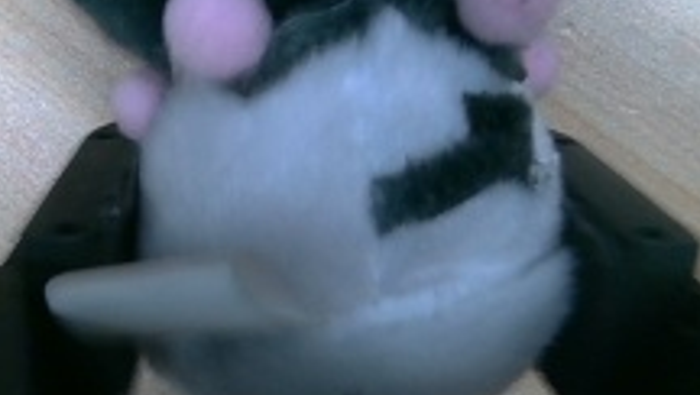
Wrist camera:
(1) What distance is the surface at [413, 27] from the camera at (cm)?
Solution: 6.4 cm
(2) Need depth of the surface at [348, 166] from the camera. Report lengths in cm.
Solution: 6.2 cm
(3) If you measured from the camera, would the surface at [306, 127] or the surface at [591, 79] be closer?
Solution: The surface at [306, 127]
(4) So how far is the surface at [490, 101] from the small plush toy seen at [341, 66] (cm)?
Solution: 1.4 cm
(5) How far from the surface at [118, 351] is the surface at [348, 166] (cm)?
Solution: 3.2 cm
